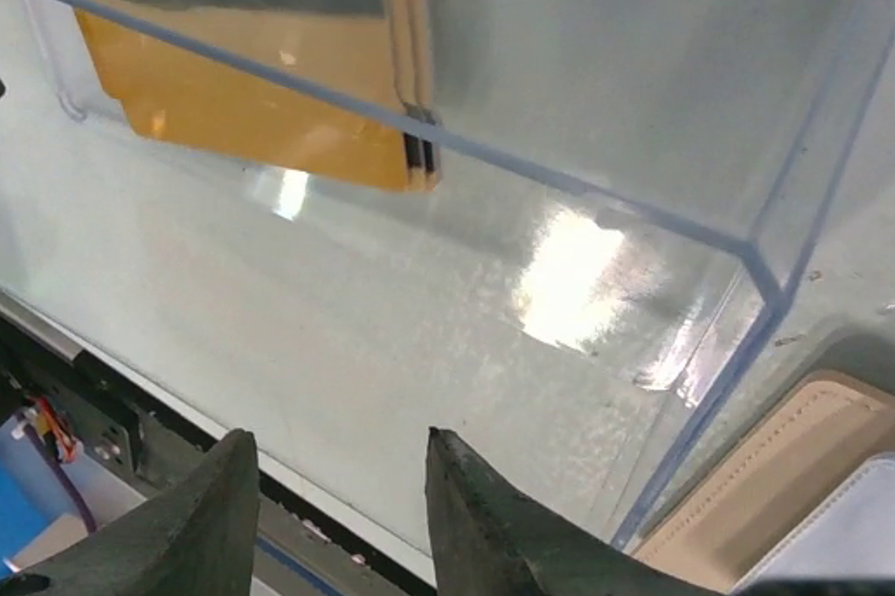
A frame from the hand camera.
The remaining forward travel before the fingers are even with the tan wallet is 0.6 cm.
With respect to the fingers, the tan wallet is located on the right.
